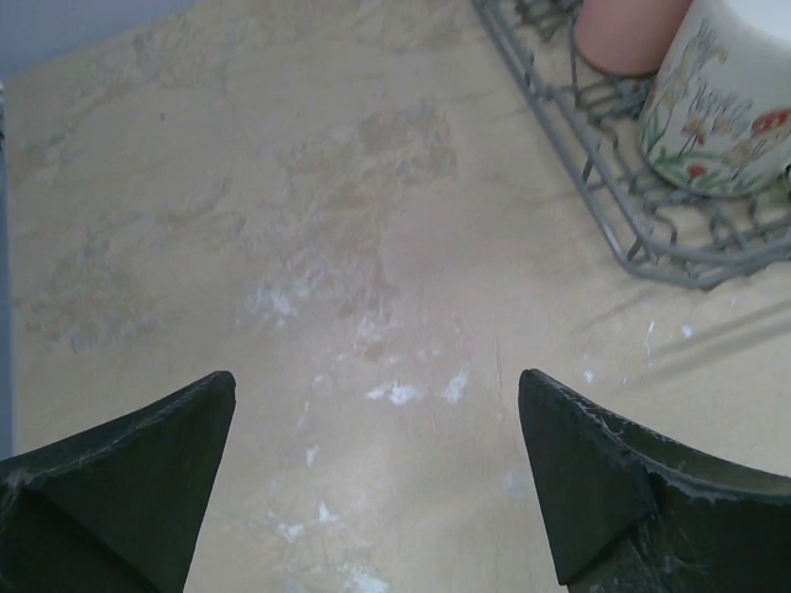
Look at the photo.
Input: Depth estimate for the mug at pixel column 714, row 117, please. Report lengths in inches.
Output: 10.8 inches.
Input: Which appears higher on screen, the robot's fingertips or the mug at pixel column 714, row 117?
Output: The mug at pixel column 714, row 117.
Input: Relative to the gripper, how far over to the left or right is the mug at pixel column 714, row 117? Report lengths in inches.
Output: Right by 7.5 inches.
